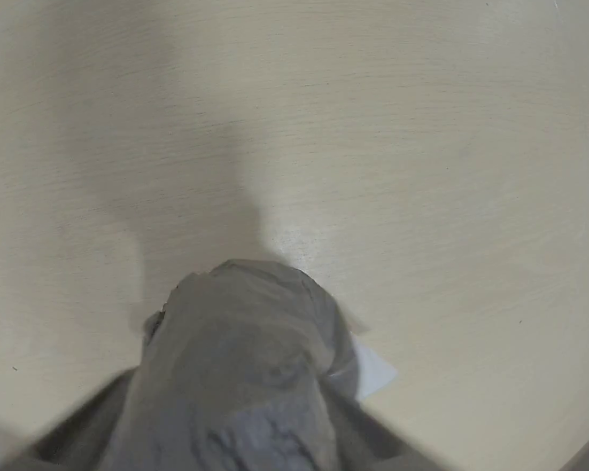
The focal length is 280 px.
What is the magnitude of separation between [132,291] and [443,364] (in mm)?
277

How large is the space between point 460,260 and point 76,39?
323 mm

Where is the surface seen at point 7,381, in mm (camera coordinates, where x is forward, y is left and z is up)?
(151, 259, -149)

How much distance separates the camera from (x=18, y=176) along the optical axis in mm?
125

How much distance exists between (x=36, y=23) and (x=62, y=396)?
0.309 meters

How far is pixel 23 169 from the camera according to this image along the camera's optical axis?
126 millimetres

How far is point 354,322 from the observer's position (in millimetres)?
205

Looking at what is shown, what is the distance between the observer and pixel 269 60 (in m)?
0.152

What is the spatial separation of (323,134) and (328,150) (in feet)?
0.033

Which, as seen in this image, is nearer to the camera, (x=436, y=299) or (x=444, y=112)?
(x=444, y=112)

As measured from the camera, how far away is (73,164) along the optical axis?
0.444 feet

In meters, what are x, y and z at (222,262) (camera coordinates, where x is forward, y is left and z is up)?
(0.171, 0.045, -0.017)

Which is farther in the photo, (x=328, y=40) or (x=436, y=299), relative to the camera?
(x=436, y=299)

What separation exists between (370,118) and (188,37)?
0.407 ft

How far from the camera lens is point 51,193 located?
135mm

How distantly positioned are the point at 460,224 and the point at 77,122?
0.281 metres

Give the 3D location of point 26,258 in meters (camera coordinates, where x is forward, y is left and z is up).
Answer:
(0.138, 0.189, -0.019)

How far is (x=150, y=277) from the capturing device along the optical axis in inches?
6.43

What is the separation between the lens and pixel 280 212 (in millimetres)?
174

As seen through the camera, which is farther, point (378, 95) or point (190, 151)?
point (378, 95)

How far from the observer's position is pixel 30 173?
5.02 inches
